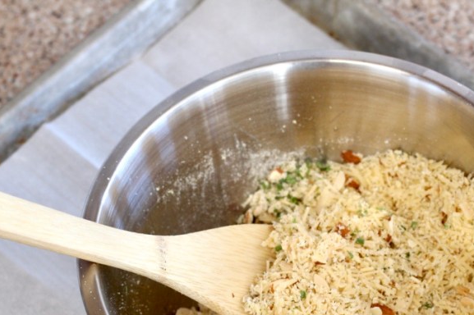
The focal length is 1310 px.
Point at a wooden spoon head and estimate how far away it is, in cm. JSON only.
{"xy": [218, 267], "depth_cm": 65.5}
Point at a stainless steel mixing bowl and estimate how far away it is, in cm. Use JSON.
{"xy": [271, 132], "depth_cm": 71.9}
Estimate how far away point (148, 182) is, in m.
0.680
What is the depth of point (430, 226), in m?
0.687
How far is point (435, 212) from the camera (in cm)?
69.4
